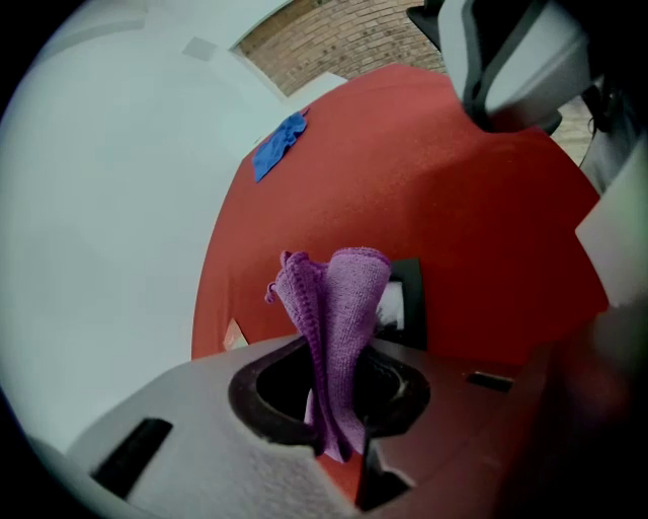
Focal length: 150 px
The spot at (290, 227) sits 23 cm from the camera.
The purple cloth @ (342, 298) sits 8 cm from the camera.
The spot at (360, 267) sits 9 cm from the camera.
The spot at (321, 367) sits 7 cm from the camera.
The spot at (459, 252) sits 10 cm from the camera.
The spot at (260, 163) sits 43 cm from the camera.
